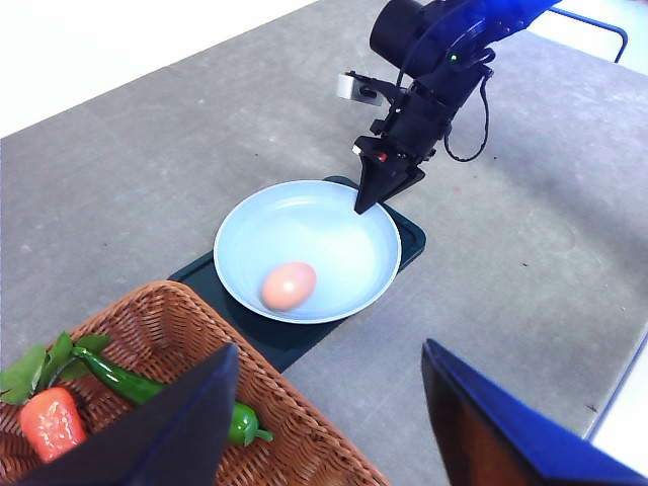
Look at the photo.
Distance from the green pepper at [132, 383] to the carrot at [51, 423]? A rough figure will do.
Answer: roughly 63 mm
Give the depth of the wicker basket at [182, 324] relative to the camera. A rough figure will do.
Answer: Roughly 425 mm.
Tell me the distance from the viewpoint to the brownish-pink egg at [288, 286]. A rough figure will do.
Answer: I'd say 455 mm.
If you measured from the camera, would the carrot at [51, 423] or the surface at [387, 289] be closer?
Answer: The carrot at [51, 423] is nearer the lens.
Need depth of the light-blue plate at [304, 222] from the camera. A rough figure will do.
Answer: 558 mm from the camera.
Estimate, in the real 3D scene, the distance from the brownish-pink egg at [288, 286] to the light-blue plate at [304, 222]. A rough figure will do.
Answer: Approximately 124 mm.
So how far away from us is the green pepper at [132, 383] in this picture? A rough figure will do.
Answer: It's about 383 mm away.
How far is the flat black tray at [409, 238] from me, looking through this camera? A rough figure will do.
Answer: Approximately 548 mm.
